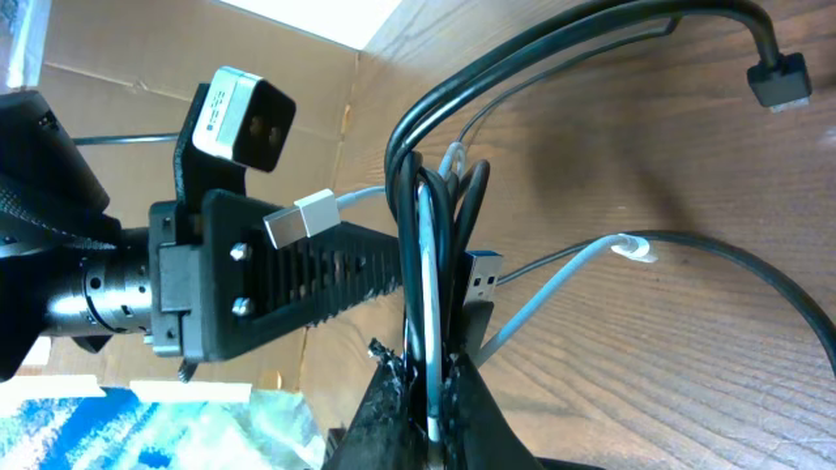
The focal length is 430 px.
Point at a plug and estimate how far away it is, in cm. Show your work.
Position in the image: (248, 111)
Edges: (202, 104), (286, 134)
Size in the image = √((286 - 202)² + (134 - 104)²) = 89 px
Physical size ≈ 4.4 cm
Distance from the camera = focal length · physical size / size in the image = 430 · 4.4 / 89 = 21.3 cm
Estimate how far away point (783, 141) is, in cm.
18.3
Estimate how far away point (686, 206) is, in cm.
21.7
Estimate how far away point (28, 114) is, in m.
0.18
